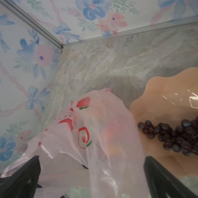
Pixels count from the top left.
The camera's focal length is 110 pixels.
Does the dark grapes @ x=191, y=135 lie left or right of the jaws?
That's right.
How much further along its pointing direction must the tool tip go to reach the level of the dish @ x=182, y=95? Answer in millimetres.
Roughly 233 mm ahead of the tips.
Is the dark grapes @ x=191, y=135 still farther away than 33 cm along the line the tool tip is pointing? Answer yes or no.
No.
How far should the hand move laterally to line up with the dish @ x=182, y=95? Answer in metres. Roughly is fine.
Looks like 0.26 m to the right.
